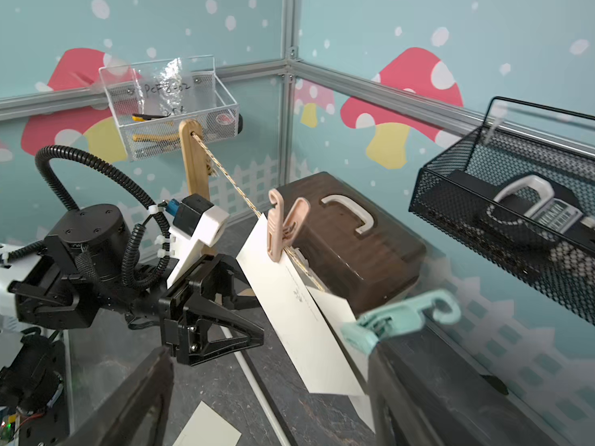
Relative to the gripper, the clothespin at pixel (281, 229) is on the right.
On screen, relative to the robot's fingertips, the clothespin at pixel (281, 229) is higher.
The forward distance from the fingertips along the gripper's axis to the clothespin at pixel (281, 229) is 11.1 centimeters.
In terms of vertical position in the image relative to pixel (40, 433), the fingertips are further up.
